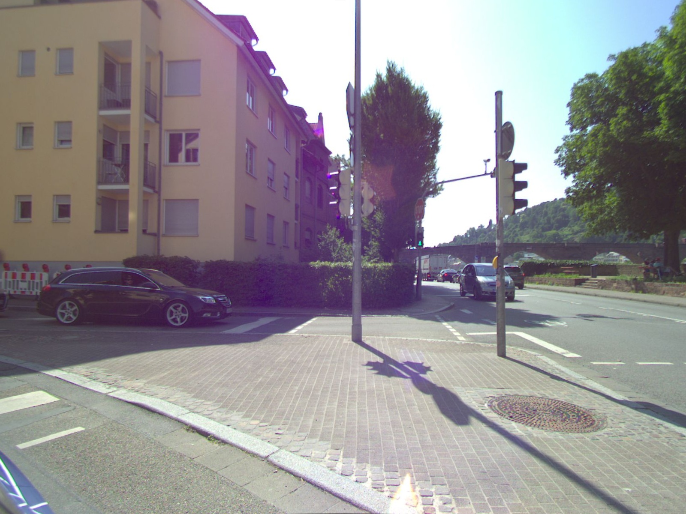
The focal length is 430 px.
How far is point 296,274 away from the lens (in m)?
15.0

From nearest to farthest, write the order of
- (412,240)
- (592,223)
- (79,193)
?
(79,193) → (412,240) → (592,223)

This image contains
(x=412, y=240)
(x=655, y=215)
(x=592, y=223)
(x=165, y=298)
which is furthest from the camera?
(x=592, y=223)

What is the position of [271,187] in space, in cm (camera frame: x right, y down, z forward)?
(-383, -364, 2291)

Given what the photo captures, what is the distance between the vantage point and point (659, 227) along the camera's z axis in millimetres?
27970

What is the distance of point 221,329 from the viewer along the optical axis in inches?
406

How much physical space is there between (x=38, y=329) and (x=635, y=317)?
1572 centimetres

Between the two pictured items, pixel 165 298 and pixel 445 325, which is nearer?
pixel 165 298

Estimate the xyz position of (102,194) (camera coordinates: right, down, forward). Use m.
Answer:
(-9.33, -2.36, 16.60)

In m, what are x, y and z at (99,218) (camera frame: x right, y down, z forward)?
(-9.36, -1.45, 16.43)

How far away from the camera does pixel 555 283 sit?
34580 mm

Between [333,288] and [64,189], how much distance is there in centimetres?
1094

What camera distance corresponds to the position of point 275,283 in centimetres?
1504

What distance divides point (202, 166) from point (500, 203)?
13501 millimetres

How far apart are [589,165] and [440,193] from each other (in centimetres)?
1055

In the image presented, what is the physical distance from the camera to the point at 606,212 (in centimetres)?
3133

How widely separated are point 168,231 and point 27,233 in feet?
16.9

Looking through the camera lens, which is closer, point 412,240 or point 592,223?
point 412,240

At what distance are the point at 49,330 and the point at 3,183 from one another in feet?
34.4

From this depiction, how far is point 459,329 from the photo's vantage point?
1044cm

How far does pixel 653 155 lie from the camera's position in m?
24.8

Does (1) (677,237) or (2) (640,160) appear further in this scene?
(1) (677,237)

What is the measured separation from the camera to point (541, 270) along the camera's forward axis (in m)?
41.7
